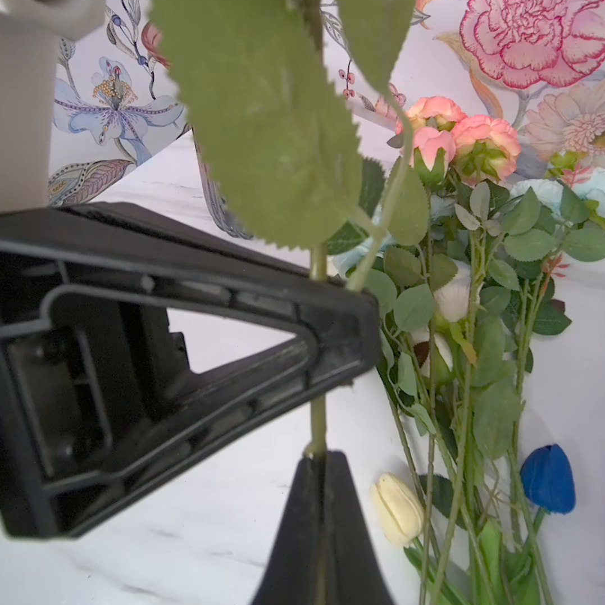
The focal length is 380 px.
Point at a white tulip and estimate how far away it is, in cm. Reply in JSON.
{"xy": [395, 508], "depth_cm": 27.3}
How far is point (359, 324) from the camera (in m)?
0.080
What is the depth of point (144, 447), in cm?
8.6
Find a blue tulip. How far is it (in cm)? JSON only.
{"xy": [548, 479], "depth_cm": 27.3}
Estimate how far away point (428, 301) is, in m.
0.298
